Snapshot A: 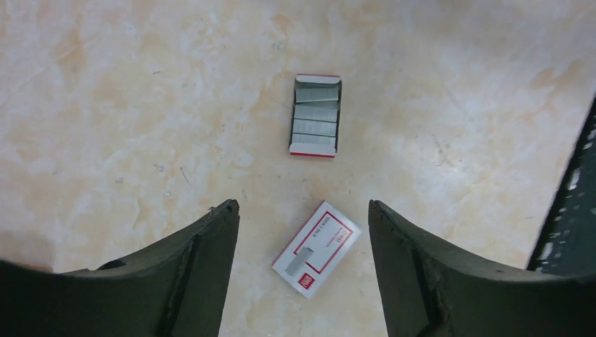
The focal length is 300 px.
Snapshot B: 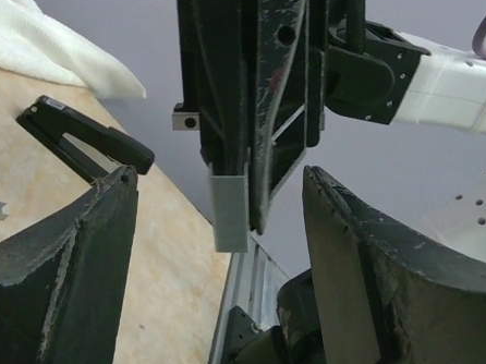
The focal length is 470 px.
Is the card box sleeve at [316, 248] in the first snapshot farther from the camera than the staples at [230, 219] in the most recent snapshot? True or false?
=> True
